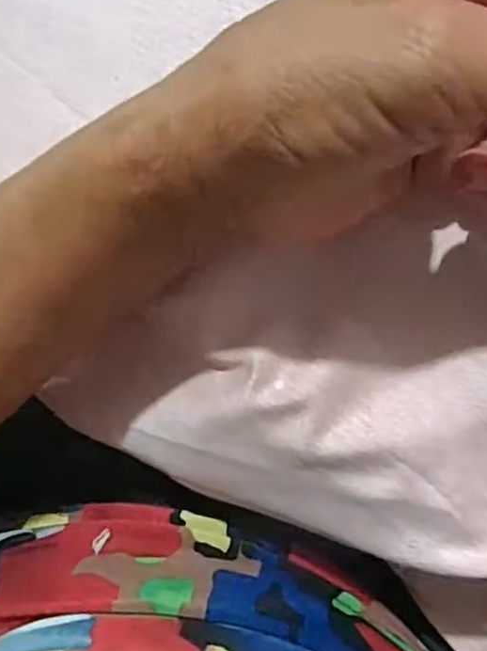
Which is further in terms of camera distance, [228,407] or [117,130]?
[228,407]

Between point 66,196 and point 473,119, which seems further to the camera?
point 66,196

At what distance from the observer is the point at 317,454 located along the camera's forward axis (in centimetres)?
21.5

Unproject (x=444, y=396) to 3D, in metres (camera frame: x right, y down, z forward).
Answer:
(0.063, 0.022, 0.206)

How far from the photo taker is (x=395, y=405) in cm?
21.1

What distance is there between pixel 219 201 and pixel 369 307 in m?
0.07

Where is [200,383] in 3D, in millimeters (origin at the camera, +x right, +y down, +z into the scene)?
(-15, 20, 230)

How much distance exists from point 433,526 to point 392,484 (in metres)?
0.02

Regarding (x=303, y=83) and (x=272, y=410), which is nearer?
(x=303, y=83)

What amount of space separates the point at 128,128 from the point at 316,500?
0.14m

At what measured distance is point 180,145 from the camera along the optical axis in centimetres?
15.5

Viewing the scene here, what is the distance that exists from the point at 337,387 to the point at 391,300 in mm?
32

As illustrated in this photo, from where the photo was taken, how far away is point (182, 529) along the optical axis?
0.27 m

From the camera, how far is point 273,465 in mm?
224

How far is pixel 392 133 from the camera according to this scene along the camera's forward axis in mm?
139

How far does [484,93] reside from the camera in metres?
0.13

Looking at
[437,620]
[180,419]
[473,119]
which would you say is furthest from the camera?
[437,620]

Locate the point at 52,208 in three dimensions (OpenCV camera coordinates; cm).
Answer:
(-5.0, -3.0, 17.4)

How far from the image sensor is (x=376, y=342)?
8.30 inches

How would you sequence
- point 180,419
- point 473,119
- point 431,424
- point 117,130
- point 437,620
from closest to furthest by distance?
1. point 473,119
2. point 117,130
3. point 431,424
4. point 180,419
5. point 437,620

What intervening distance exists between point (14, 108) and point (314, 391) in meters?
0.14

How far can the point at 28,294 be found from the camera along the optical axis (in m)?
0.18

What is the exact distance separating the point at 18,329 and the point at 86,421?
8.3 cm
